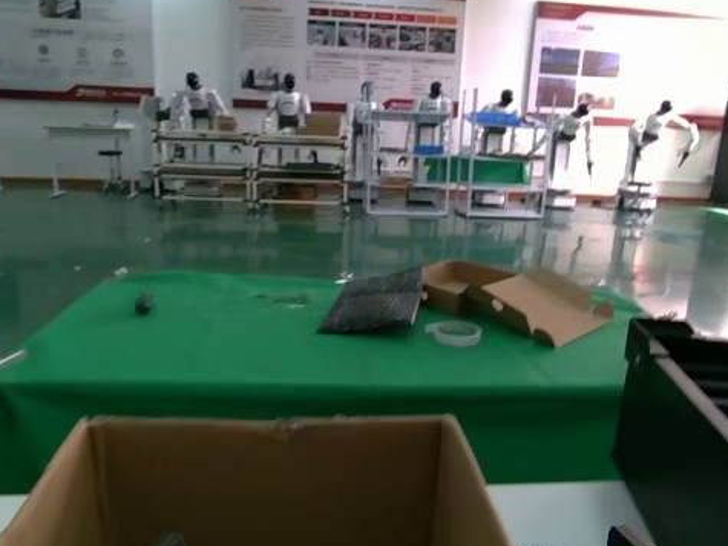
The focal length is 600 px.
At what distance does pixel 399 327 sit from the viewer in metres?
1.11

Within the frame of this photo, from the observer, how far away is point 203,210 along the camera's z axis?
683.8 cm

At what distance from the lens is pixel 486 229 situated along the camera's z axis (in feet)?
21.01

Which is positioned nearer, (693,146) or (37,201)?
(37,201)

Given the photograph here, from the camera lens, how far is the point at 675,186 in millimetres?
8021

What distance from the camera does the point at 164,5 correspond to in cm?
748.8

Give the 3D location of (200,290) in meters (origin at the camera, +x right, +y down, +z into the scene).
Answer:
(-0.348, 0.038, 1.286)

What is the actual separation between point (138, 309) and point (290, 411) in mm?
432

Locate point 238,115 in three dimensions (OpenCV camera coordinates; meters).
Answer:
(-1.614, -2.014, 7.836)

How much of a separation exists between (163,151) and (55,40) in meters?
1.89

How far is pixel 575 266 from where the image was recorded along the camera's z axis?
5018mm

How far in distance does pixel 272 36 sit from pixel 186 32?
1.05 m

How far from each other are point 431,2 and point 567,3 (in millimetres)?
1773

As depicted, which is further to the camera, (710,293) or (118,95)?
(118,95)

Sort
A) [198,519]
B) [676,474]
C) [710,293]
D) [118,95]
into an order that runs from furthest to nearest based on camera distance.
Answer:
[118,95], [710,293], [676,474], [198,519]

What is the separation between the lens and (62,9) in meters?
7.35

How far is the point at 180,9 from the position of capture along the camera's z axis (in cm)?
752.3

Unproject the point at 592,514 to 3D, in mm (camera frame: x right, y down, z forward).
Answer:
(217, 229, 555)

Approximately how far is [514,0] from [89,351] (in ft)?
26.57

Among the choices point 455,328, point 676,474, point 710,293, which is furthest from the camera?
point 710,293

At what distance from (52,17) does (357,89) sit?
148.37 inches

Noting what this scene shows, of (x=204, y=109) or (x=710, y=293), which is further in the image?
(x=204, y=109)

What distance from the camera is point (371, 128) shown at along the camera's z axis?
730.3 centimetres
